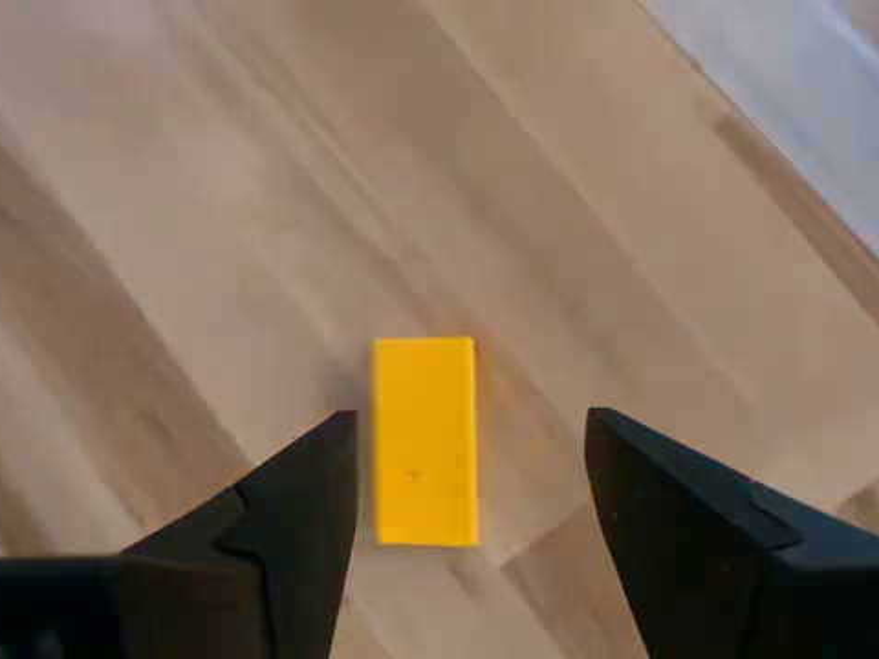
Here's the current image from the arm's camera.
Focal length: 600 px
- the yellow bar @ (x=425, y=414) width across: 2.9cm.
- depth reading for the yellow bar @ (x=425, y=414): 17.0cm.
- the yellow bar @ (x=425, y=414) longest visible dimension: 5.8cm.
